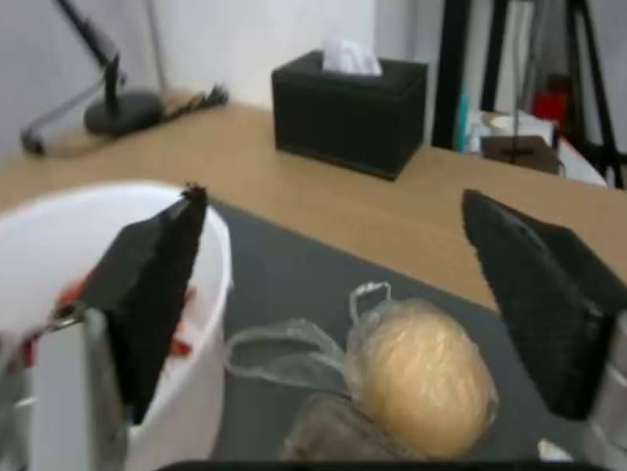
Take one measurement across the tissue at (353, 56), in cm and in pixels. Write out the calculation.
True size ≈ 8.0 cm
Endpoints: (324, 54), (377, 59)
Apparent size = sqrt((377 - 324)^2 + (59 - 54)^2) = 53 px
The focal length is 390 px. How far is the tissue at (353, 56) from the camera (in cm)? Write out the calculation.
Depth = focal length * true size / apparent size = 390 * 8.0 / 53 = 58.9 cm
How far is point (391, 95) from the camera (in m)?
0.476
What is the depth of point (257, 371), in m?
0.294
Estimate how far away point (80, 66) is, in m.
0.933
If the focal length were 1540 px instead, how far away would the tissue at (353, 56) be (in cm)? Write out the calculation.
Depth = focal length * true size / apparent size = 1540 * 8.0 / 53 = 232.5 cm
